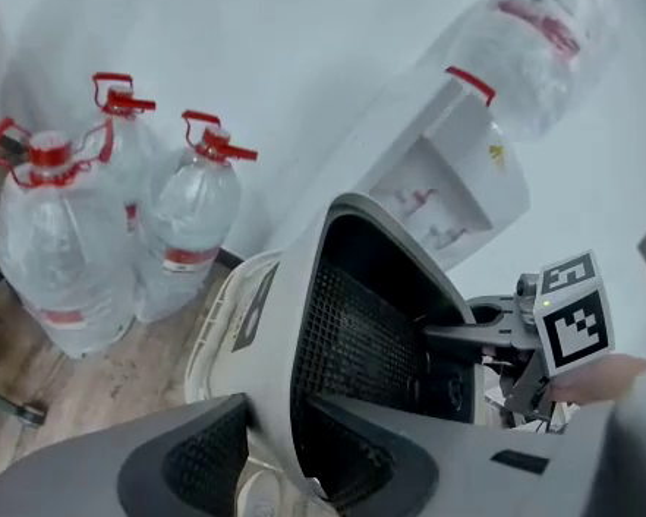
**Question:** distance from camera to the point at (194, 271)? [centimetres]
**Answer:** 57.6 centimetres.

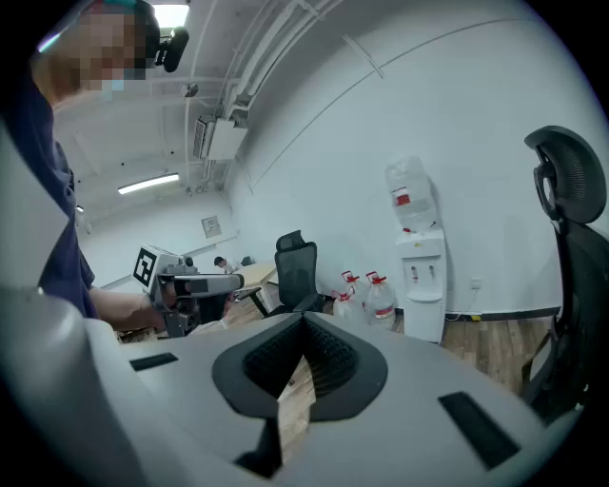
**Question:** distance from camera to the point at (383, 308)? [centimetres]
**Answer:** 107.2 centimetres.

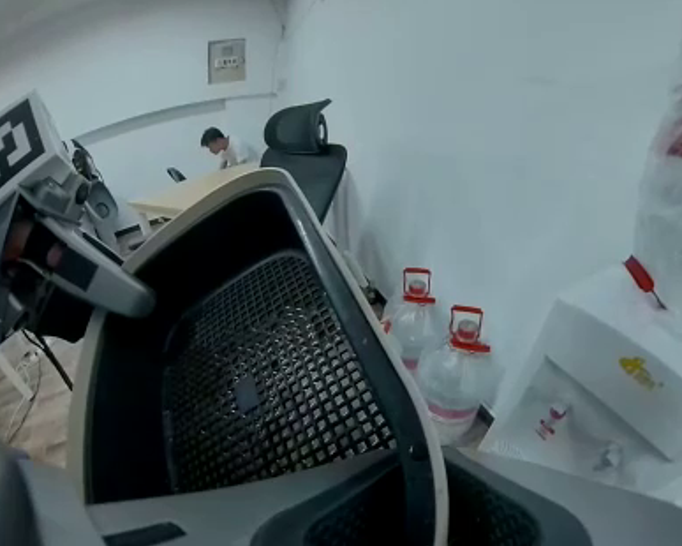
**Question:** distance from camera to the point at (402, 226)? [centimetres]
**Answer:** 122.9 centimetres.

